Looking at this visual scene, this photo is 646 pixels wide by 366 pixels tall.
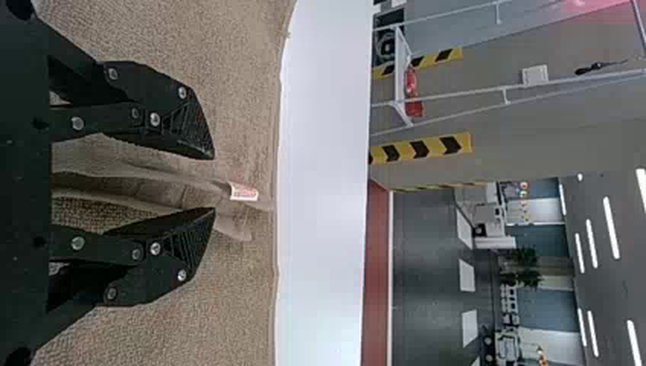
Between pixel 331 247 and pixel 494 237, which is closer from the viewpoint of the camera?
pixel 331 247

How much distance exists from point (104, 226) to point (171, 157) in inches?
2.14

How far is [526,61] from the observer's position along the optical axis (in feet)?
6.18

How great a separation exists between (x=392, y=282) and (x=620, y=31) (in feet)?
7.47

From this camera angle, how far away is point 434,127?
2035 mm

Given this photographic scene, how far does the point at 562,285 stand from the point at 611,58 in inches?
507.32

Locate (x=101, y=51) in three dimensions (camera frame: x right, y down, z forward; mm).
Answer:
(-122, -70, 176)

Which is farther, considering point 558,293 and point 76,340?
point 558,293

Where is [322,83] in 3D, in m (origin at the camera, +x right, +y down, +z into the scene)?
(-0.007, -0.123, 0.413)

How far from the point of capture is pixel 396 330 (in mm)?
2937

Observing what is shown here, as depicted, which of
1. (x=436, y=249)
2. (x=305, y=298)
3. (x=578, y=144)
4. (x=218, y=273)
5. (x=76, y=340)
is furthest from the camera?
(x=436, y=249)

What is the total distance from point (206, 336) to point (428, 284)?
420.6 cm

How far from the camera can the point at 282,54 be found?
318 millimetres

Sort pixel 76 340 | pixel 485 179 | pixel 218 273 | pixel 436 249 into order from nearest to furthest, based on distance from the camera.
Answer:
pixel 76 340 → pixel 218 273 → pixel 485 179 → pixel 436 249

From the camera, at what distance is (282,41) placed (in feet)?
1.04

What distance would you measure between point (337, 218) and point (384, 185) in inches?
93.99

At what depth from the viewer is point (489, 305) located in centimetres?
900.8

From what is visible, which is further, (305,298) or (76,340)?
(305,298)

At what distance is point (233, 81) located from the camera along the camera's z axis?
0.852 ft

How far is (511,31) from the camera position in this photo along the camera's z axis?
200.1cm

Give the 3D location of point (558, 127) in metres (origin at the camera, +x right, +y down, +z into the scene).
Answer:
(1.203, -0.283, 1.713)

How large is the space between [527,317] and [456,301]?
8867 millimetres

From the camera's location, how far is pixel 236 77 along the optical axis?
0.864ft
